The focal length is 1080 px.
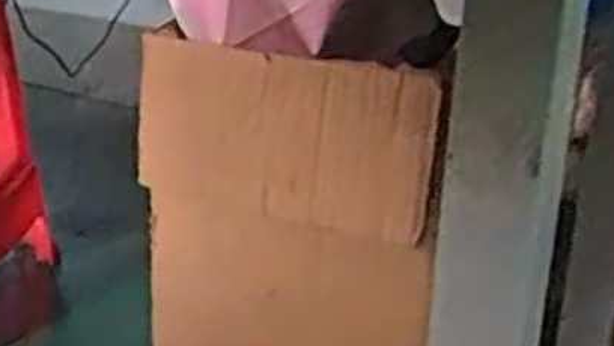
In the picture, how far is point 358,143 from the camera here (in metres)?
0.790

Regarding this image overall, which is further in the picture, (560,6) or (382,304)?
(382,304)

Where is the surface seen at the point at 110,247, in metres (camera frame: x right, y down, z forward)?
(-0.391, 0.149, 2.130)

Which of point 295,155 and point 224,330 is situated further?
point 224,330

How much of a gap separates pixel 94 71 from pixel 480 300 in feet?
6.527

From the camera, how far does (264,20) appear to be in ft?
2.895

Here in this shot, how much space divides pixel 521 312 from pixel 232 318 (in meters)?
0.644

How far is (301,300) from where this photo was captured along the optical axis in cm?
87.6

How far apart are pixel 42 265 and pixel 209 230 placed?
0.559 m

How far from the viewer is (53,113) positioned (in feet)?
7.334

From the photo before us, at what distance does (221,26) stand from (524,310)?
61.7cm

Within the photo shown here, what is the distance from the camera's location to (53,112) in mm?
2235

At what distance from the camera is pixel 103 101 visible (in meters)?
2.187

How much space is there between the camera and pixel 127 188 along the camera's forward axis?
2153 millimetres

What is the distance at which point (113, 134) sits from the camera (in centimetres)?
216.1

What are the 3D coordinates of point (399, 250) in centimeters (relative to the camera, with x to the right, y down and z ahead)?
(6.8, 5.7, 80.6)

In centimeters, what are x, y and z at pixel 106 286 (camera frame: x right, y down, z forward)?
(-39.7, 22.5, 211.4)

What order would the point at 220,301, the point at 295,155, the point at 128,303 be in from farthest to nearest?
the point at 128,303 → the point at 220,301 → the point at 295,155

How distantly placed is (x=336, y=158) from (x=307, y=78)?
63 millimetres

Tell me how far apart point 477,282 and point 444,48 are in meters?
0.584

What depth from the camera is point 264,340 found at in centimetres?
91.5

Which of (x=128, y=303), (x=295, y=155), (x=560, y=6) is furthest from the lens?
(x=128, y=303)
